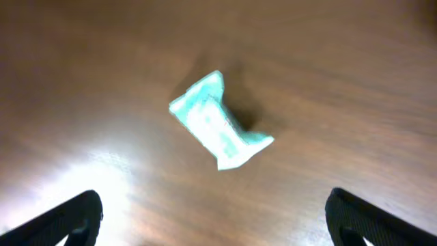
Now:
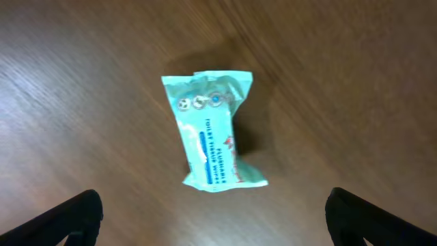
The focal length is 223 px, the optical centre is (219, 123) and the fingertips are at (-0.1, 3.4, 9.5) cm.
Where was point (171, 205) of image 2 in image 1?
[220, 190]
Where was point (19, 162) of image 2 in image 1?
[117, 206]
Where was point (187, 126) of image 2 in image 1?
[197, 130]
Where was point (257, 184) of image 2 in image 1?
[263, 141]
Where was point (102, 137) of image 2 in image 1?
[154, 166]
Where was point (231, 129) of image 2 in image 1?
[223, 115]
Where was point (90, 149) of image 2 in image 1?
[151, 177]
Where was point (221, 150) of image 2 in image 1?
[225, 132]
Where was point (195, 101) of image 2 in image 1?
[193, 110]
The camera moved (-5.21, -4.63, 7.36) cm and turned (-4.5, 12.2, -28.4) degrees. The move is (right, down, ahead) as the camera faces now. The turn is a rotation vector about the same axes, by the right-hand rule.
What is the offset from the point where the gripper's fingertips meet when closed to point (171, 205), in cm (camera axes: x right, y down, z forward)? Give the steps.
Match in image 1: (220, 190)
Lens distortion: small
Corrected for the turn = (220, 190) rotated by (4.5, -12.2, 28.4) degrees = (146, 155)
Shift in y = 155 - 205 = -50 px
Pixels from centre = 155 - 123 = 32 px
Depth = (focal length · move down - pixels from centre · move ahead) / shift = (223 · (-4.63) - 32 · 7.36) / (-50) = (-1032.49 - 235.52) / (-50) = -1268.01 / (-50) = 25.4 cm
Right of the camera = (x - centre x) · depth / focal length = (171 - 219) · 25.4 / 223 = -5.5 cm
Down from the camera = (y - centre y) · depth / focal length = (205 - 123) · 25.4 / 223 = 9.3 cm
From the fingertips = (right, down, depth) - fingertips = (-5.5, 9.3, 25.4) - (-0.1, 3.4, 9.5) = (-5.4, 5.9, 15.9) cm
Would closing now pinch that exact spot? no
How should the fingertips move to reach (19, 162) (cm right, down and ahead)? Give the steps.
Match in image 1: (117, 206)
Lens distortion: small
Corrected for the turn = (117, 206) rotated by (4.5, -12.2, 28.4) degrees = (28, 120)
Shift in y = 120 - 162 = -42 px
Pixels from centre = 120 - 123 = -3 px
Depth = (focal length · move down - pixels from centre · move ahead) / shift = (223 · (-4.63) - (-3) · 7.36) / (-42) = (-1032.49 - (-22.08)) / (-42) = -1010.41 / (-42) = 24.1 cm
Right of the camera ≈ -21.9 cm
Down from the camera ≈ 4.3 cm
From the fingertips = (right, down, depth) - fingertips = (-21.9, 4.3, 24.1) - (-0.1, 3.4, 9.5) = (-21.8, 0.9, 14.6) cm
Would closing now pinch that exact spot? no
